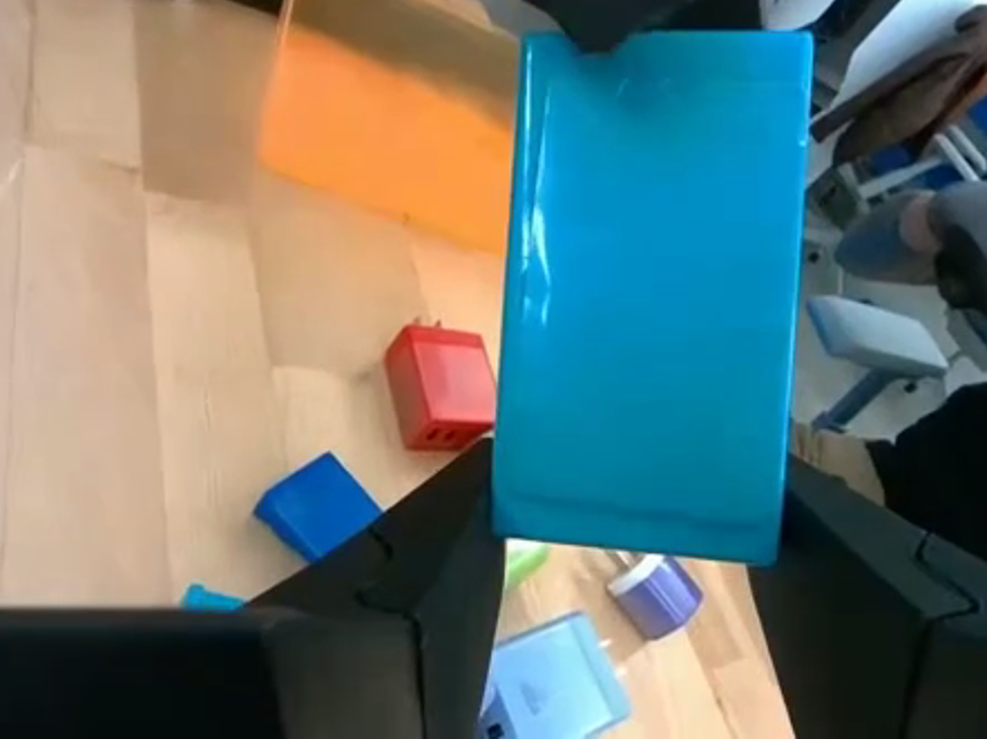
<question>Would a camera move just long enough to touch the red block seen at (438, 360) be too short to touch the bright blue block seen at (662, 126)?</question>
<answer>no</answer>
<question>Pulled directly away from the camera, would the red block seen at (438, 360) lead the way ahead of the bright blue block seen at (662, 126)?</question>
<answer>yes</answer>
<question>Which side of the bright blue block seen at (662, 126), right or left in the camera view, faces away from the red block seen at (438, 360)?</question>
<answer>right</answer>
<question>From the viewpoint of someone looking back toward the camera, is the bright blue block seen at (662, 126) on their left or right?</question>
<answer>left</answer>
